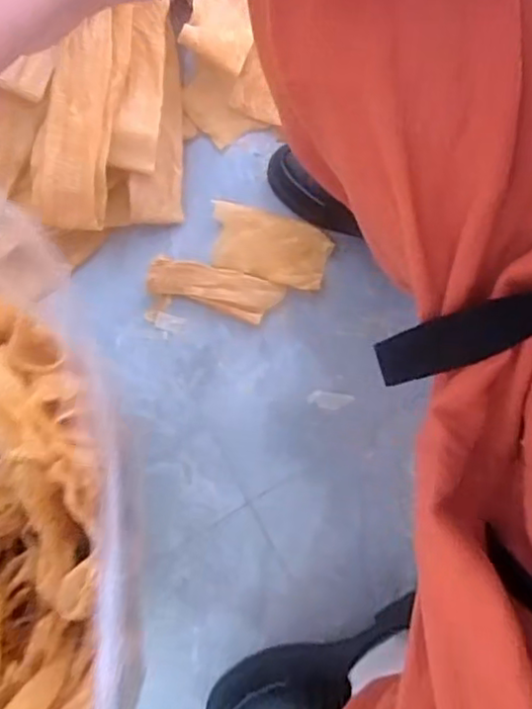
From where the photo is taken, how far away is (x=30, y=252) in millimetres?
684

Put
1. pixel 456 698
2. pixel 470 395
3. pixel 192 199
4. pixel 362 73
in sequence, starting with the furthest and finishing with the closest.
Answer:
1. pixel 192 199
2. pixel 470 395
3. pixel 456 698
4. pixel 362 73

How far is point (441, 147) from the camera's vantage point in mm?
318

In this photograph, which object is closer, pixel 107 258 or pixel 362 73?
pixel 362 73

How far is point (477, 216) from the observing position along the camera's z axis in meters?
0.34

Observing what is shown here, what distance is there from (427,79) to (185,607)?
0.55 metres

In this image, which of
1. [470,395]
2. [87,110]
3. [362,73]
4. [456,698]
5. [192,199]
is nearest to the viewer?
[362,73]

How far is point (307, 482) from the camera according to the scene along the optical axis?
0.69m

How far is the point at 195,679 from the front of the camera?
661 mm

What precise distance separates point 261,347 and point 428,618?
384 millimetres

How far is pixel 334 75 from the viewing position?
1.010 feet

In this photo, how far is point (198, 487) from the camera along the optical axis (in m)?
0.68

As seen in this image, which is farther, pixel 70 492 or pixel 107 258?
pixel 107 258

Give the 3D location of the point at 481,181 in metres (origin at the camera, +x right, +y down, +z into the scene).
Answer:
(0.112, -0.091, 0.323)

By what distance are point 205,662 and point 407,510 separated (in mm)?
239

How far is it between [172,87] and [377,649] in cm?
60.5

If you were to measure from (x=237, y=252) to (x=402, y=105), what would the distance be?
0.41 meters

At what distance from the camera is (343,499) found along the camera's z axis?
0.69m

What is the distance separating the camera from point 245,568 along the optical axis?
0.68 meters

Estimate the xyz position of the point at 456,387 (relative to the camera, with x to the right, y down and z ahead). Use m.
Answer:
(0.107, 0.016, 0.369)

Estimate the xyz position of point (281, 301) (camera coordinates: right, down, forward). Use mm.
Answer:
(17, -61, 698)

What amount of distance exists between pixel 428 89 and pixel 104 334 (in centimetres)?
49.3
